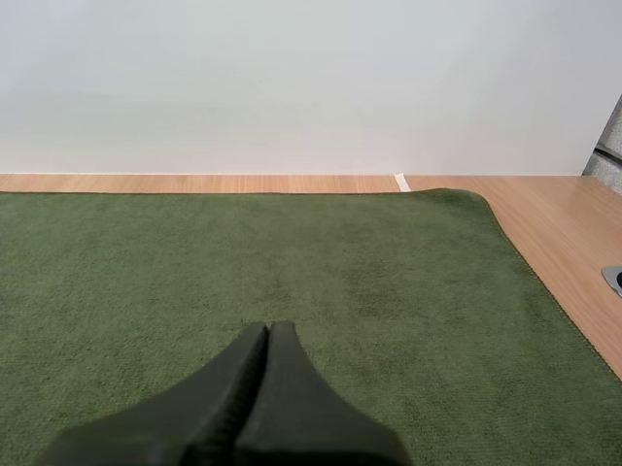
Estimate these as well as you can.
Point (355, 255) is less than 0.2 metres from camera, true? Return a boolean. false
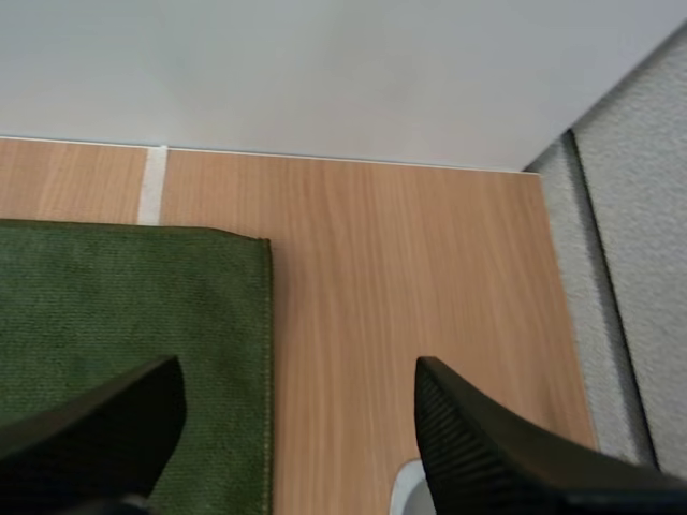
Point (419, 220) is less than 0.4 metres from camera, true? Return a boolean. true
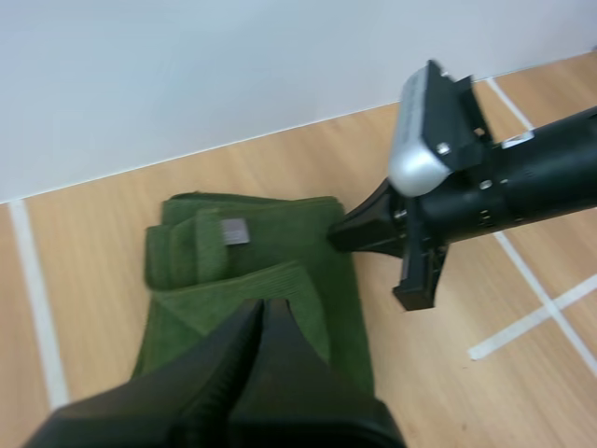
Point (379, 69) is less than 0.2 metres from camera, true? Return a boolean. false
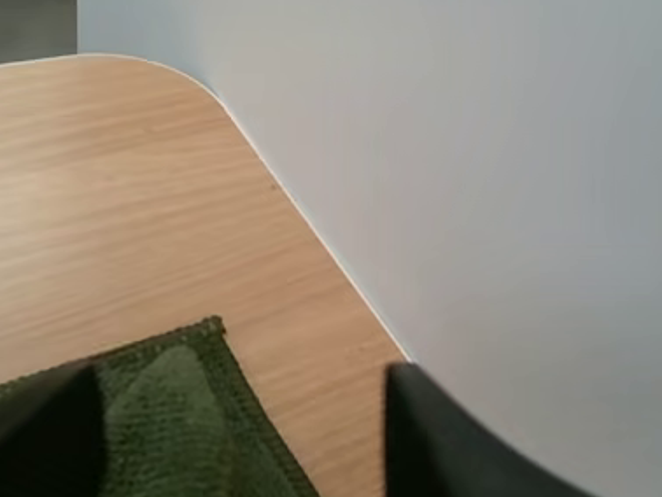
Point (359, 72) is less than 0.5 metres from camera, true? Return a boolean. true
